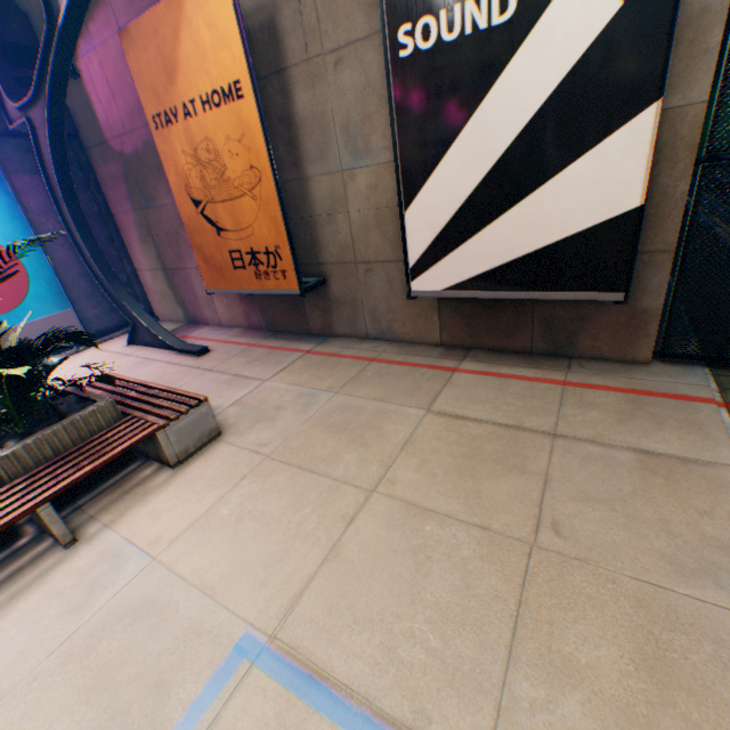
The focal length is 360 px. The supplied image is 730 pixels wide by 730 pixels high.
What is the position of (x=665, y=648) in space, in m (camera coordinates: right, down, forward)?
(1.84, 1.73, 2.23)

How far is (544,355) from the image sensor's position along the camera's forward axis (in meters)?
5.68

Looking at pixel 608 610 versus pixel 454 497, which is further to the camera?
pixel 454 497

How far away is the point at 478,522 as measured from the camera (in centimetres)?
320

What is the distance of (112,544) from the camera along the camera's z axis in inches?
142

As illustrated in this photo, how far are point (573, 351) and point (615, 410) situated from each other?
140cm

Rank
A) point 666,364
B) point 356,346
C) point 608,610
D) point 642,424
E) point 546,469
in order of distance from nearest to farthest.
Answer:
point 608,610 < point 546,469 < point 642,424 < point 666,364 < point 356,346

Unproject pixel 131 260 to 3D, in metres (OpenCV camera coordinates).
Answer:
(-6.58, -2.94, 10.29)

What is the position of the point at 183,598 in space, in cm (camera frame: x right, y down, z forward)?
(-149, 191, 299)

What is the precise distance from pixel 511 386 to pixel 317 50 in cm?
561

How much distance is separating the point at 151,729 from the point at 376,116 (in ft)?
22.4

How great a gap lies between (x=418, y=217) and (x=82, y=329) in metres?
9.20

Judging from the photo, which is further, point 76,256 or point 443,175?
point 76,256

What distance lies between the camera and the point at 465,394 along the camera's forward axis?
5.04 metres

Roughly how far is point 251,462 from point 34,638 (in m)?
2.19

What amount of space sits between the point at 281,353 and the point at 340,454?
3597 millimetres

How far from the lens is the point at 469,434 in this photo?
428 centimetres

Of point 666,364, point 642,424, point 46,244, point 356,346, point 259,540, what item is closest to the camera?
point 259,540

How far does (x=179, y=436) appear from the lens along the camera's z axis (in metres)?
4.50

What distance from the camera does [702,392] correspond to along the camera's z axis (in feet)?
14.2

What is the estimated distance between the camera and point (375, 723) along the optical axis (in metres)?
2.12

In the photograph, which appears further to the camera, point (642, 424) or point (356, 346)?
point (356, 346)

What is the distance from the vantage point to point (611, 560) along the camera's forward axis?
2746 mm
